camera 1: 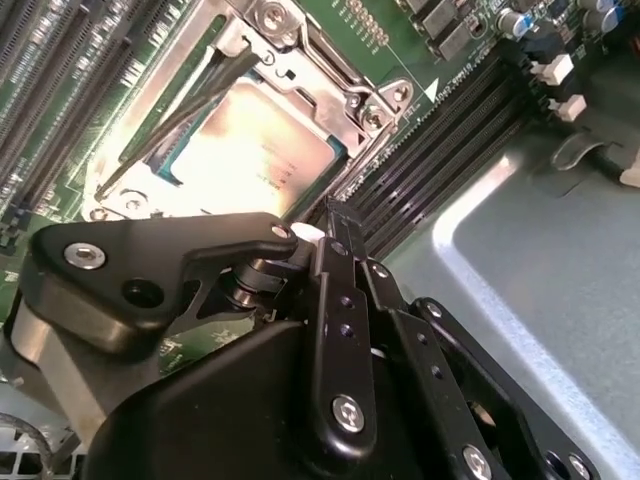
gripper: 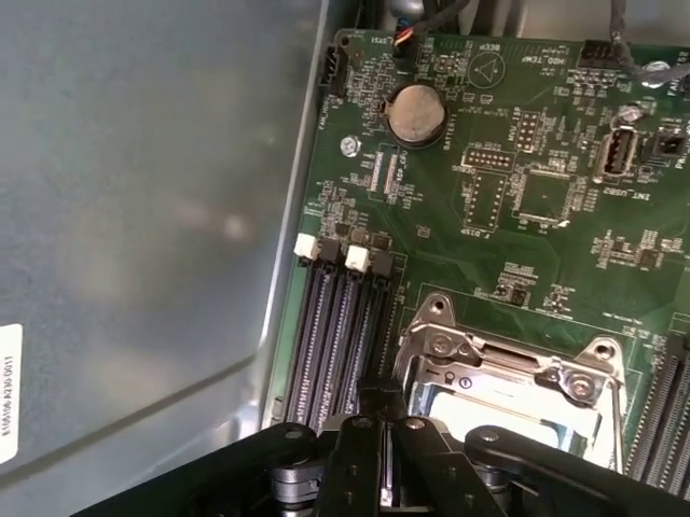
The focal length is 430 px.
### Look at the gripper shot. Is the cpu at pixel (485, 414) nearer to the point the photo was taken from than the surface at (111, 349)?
Nope

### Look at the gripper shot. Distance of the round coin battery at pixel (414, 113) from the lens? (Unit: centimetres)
14.9 cm

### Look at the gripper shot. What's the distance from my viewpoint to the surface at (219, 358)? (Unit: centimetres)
15.1 cm

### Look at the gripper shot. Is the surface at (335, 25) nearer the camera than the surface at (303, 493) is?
Nope

